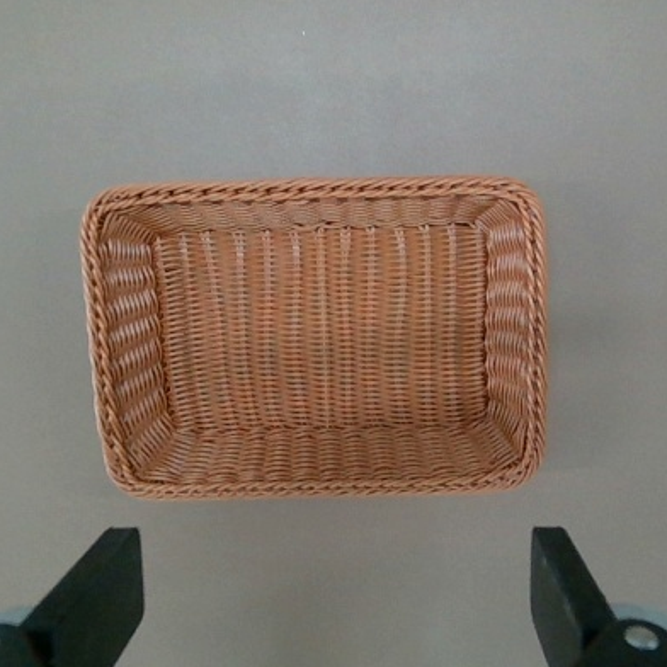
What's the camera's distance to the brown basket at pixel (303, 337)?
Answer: 550 mm
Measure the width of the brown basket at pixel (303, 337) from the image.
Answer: 240 mm
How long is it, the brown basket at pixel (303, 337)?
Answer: 338 mm
